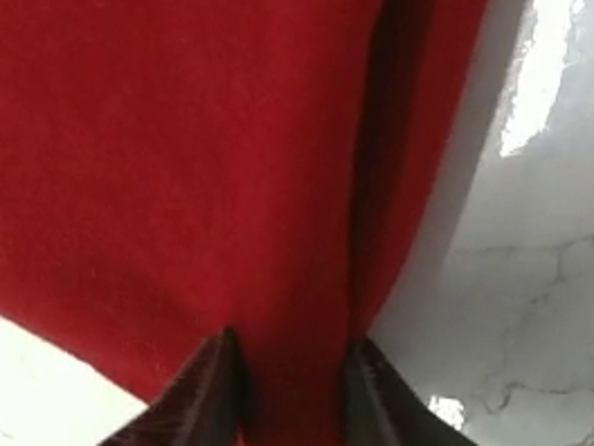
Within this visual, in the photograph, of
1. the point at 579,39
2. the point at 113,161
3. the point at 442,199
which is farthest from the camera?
the point at 113,161

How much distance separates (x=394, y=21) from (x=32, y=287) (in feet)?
0.339

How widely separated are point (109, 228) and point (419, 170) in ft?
0.210

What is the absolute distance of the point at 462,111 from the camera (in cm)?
12.2

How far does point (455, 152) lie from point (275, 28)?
31mm

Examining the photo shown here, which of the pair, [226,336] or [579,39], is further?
[226,336]

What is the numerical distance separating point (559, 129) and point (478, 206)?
0.68 inches

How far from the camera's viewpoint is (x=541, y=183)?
11.9 cm

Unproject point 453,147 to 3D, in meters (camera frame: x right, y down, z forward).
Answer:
(0.022, -0.011, 0.125)

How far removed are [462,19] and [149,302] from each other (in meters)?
0.082

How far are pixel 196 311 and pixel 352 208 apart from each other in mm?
41

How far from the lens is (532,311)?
0.127 metres

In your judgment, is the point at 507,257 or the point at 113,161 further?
the point at 113,161

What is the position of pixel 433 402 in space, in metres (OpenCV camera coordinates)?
(0.023, 0.030, 0.145)

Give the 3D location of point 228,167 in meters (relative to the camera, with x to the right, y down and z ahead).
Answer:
(-0.011, -0.009, 0.138)

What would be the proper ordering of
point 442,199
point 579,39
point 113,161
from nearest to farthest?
1. point 579,39
2. point 442,199
3. point 113,161

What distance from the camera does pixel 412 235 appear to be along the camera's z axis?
0.433 ft

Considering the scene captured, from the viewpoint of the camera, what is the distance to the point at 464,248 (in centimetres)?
13.0

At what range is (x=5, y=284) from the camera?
0.188 m

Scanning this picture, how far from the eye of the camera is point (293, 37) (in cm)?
12.0

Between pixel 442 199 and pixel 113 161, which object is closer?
pixel 442 199

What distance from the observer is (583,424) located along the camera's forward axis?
12.9 centimetres

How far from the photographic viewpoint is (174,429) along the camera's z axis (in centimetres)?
10.1
